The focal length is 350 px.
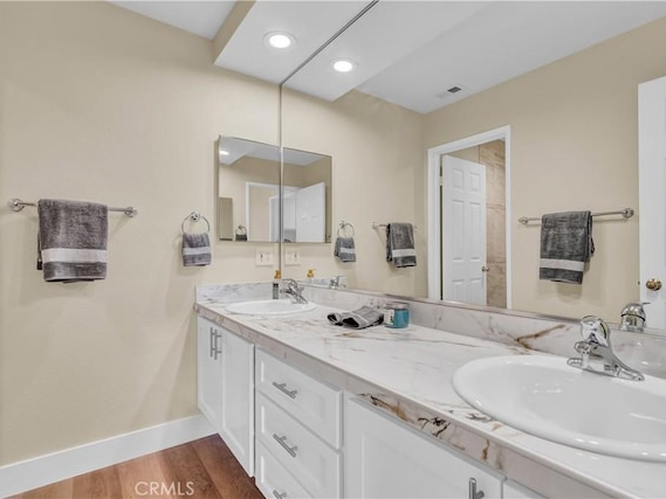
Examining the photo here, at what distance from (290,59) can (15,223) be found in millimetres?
1628

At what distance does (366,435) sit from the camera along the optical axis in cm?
86

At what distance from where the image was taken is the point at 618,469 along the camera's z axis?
0.48 metres

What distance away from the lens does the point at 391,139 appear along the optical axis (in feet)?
5.00

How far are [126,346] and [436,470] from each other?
179 cm

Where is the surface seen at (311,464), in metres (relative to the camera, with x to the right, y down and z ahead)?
(-0.06, 0.65, 1.07)

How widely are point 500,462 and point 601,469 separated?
14 centimetres

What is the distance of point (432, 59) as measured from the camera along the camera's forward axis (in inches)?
54.5

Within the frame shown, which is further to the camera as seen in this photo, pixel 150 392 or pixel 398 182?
pixel 150 392

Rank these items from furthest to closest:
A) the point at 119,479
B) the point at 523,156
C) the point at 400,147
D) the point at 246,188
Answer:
the point at 246,188, the point at 119,479, the point at 400,147, the point at 523,156

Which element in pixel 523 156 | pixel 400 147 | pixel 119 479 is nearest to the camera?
pixel 523 156

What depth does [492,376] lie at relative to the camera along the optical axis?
87 cm

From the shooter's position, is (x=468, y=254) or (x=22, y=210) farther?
(x=22, y=210)

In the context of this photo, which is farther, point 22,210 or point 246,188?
point 246,188

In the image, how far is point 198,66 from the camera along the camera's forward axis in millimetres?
2108

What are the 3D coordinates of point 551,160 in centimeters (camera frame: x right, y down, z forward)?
(63, -25, 99)

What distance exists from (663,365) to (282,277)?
1885 millimetres

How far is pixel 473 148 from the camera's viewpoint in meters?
1.18

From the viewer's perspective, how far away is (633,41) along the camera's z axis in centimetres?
85

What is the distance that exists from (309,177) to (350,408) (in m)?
1.51

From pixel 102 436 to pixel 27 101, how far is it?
5.55ft

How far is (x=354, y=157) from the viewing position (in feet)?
5.91

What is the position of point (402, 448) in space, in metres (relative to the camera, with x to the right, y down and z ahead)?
(0.15, 0.43, 0.76)
